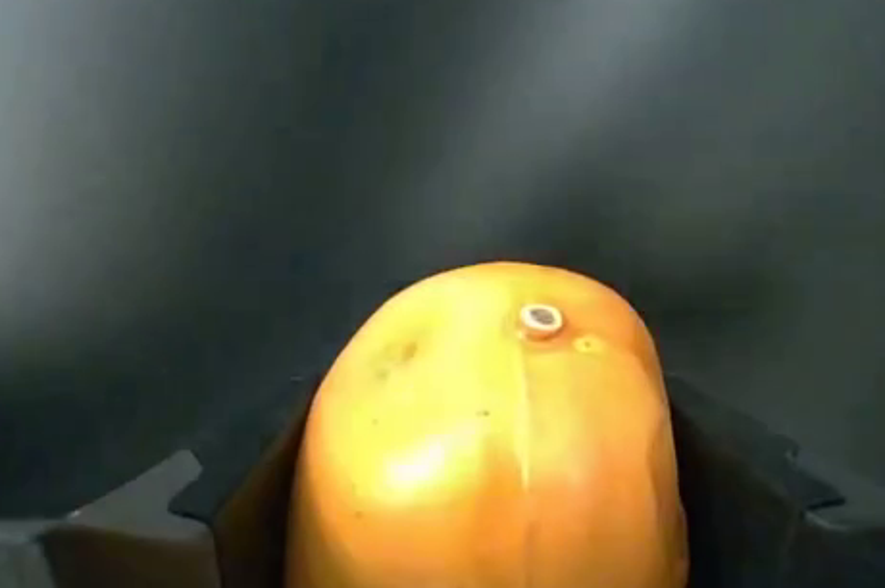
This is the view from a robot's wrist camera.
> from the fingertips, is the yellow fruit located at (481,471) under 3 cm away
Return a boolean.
False
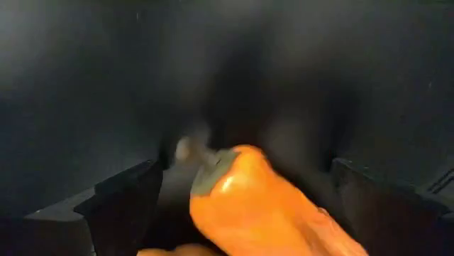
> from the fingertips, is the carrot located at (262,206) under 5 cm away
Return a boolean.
True
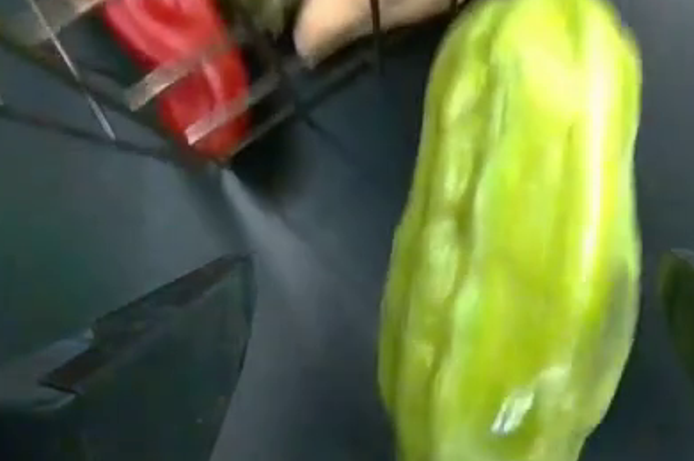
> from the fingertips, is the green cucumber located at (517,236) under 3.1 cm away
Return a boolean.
True
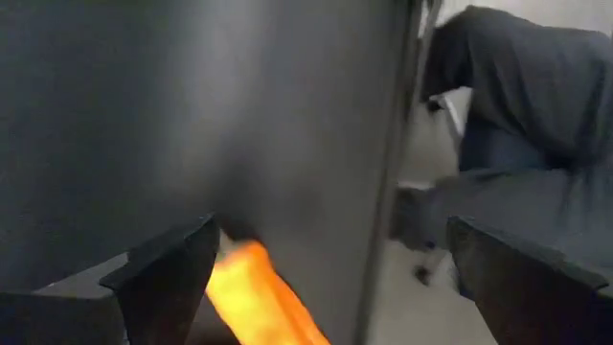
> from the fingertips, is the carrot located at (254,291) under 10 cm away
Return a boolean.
True
